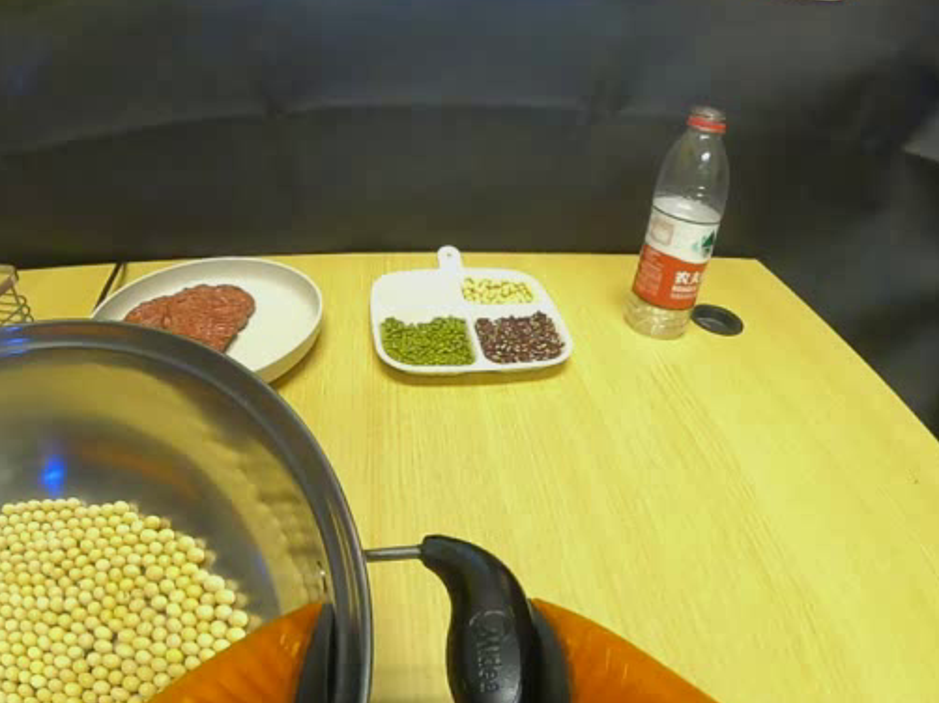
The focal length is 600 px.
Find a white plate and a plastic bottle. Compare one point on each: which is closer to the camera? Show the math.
White plate: pixel (416, 296), depth ≈ 54.2 cm
Plastic bottle: pixel (689, 187), depth ≈ 43.3 cm
Compare the depths: 43.3 < 54.2
Closer to the camera: plastic bottle
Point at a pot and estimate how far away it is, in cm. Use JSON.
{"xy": [100, 412], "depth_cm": 21.9}
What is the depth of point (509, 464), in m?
0.39
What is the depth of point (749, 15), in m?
0.47
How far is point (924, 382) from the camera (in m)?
0.65
